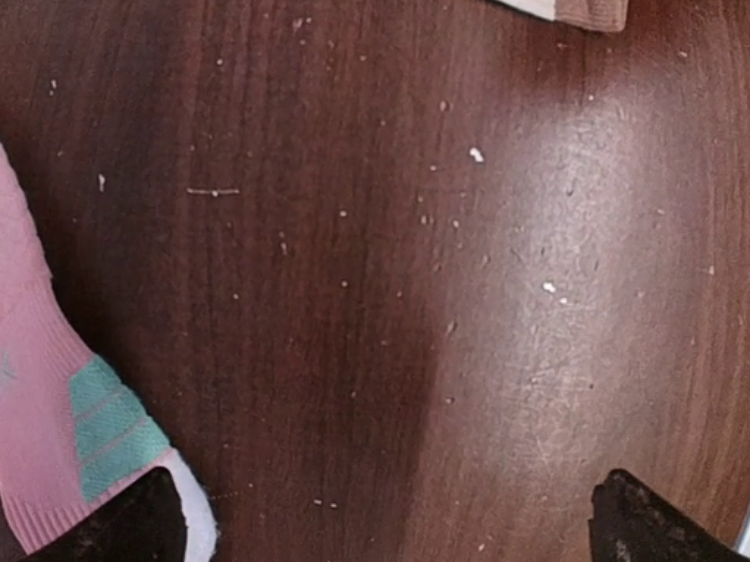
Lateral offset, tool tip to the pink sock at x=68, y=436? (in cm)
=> To line the gripper up with the pink sock at x=68, y=436, it needs to move 12 cm left.
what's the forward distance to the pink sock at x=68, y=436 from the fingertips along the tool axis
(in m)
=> The forward offset of the pink sock at x=68, y=436 from the gripper's fingertips along the tool axis is 0.04 m.
